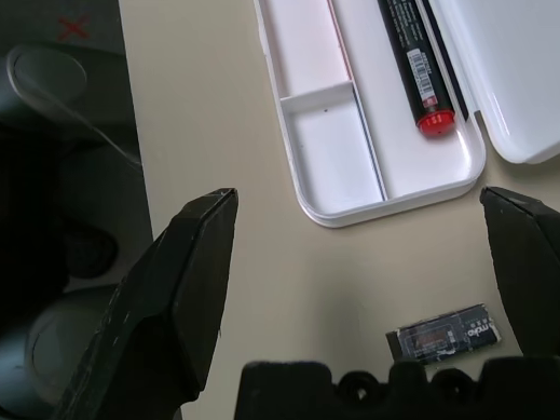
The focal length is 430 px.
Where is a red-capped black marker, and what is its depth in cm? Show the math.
Location: (425, 87)
Opposite edges: (387, 33), (422, 21)
Span in pixels = sqrt((422 - 387)^2 + (33 - 21)^2) = 37 px
Physical span: about 1.8 cm
Depth = focal length * physical span / span in pixels = 430 * 1.8 / 37 = 20.9 cm
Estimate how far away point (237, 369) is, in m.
0.185
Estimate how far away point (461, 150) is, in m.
0.201
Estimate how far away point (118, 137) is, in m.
0.444
